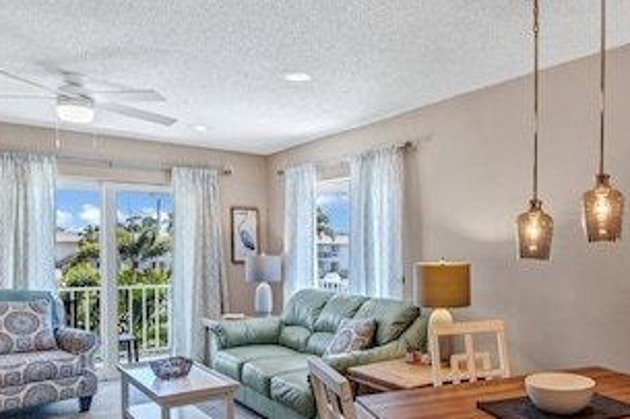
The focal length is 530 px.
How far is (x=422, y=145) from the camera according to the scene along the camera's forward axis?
437 centimetres

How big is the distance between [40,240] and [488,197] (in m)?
4.23

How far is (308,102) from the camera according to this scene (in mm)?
4408

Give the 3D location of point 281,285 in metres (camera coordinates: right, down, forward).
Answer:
(-0.32, 0.92, 6.45)

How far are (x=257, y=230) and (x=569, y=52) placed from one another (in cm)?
452

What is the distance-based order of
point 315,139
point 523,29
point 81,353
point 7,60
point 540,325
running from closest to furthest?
point 523,29 → point 540,325 → point 7,60 → point 81,353 → point 315,139

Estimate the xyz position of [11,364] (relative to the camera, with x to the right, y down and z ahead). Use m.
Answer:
(-2.21, 1.22, 4.59)

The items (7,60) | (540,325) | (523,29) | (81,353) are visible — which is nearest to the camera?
(523,29)

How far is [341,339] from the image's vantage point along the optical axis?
13.5 feet

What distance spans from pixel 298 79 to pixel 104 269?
343cm

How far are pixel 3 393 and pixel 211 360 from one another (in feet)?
5.43

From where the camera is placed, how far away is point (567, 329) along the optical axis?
3.00 meters

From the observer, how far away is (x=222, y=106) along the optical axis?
4.69 metres

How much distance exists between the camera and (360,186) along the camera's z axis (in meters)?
4.95

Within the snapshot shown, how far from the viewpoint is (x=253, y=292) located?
666cm

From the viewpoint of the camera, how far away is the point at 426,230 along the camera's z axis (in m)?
4.30

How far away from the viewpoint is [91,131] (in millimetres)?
5983

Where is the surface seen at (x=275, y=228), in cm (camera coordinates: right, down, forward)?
(-39, 26, 671)

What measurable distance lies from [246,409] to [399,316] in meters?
1.64

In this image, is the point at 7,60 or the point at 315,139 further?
the point at 315,139

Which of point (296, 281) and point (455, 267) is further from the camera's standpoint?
point (296, 281)

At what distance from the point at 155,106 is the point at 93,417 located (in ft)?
8.45

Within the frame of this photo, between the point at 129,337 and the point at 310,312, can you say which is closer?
the point at 310,312
